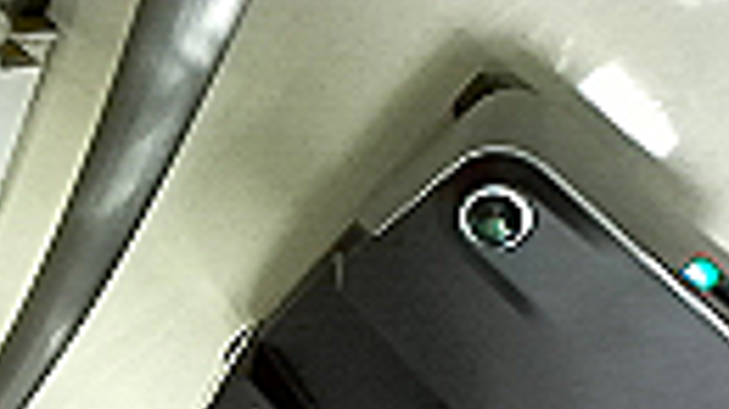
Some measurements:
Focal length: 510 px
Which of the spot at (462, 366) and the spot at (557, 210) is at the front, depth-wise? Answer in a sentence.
Of the spot at (462, 366) and the spot at (557, 210), the shallower in depth is the spot at (557, 210).
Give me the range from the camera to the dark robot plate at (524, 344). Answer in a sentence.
The photo places the dark robot plate at (524, 344) at a depth of 17.0 inches.
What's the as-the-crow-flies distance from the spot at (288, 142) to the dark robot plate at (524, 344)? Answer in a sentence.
Measured point to point, the spot at (288, 142) and the dark robot plate at (524, 344) are 18.1 inches apart.
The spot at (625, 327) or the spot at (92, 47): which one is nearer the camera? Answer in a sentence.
Between the spot at (625, 327) and the spot at (92, 47), the one closer to the camera is the spot at (625, 327).
